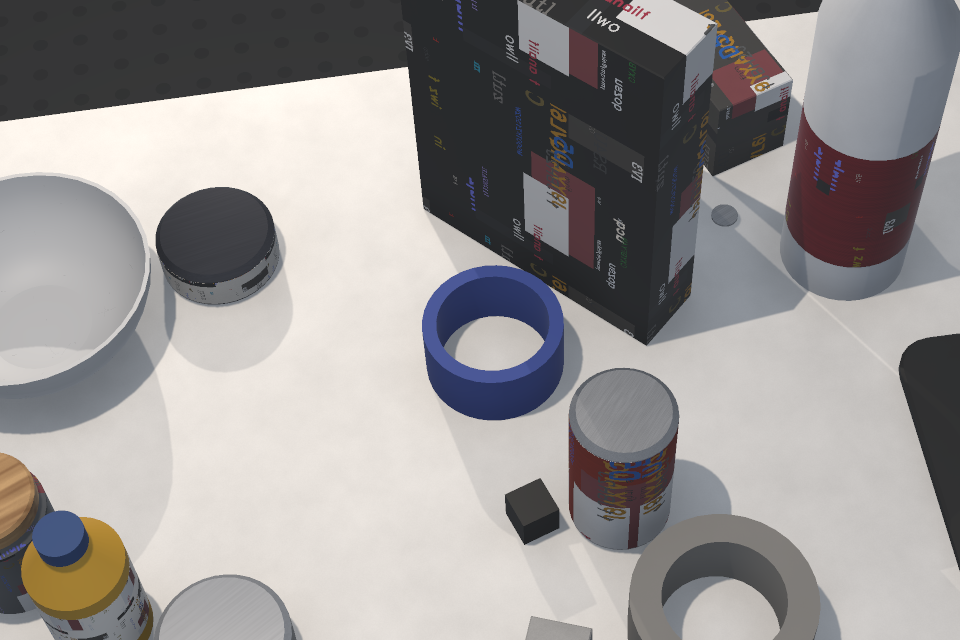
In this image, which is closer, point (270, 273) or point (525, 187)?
point (525, 187)

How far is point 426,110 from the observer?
47.47 inches

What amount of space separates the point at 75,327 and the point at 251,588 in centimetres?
26.5

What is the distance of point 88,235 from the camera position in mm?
1277

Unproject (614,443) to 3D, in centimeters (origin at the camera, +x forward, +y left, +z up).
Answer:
(105.2, -7.9, -7.3)

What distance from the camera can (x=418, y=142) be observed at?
4.082 ft

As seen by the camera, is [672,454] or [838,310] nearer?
[672,454]

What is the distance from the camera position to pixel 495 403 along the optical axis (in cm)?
118.8

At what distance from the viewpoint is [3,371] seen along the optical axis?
4.061 ft

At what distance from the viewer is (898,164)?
112.7 cm

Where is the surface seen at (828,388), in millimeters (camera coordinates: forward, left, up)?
(1210, -237, -47)

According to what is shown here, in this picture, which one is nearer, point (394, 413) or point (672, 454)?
point (672, 454)

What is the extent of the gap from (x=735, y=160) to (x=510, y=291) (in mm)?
213

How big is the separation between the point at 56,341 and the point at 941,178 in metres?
0.649

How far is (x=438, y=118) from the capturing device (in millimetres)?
1203

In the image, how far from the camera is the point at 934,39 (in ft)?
3.448

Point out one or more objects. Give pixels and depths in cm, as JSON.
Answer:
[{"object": "can", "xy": [622, 457], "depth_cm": 104.9}]

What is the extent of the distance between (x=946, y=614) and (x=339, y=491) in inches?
15.62
